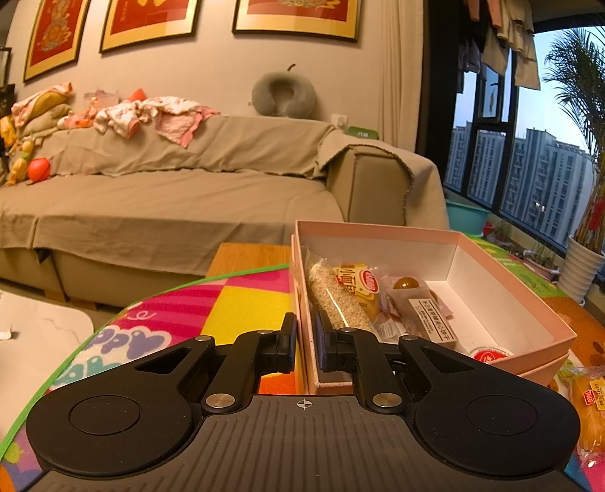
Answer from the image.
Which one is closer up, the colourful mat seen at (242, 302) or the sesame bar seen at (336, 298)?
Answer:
Closer: the sesame bar
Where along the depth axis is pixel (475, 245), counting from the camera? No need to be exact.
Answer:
I'd estimate 26 cm.
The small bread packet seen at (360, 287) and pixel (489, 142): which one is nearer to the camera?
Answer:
I'd say the small bread packet seen at (360, 287).
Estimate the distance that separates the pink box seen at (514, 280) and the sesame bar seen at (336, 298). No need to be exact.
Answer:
Around 17 cm.
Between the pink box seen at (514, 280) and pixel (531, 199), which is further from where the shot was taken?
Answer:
Farther: pixel (531, 199)
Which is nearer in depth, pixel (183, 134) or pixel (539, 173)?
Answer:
Pixel (183, 134) is nearer.
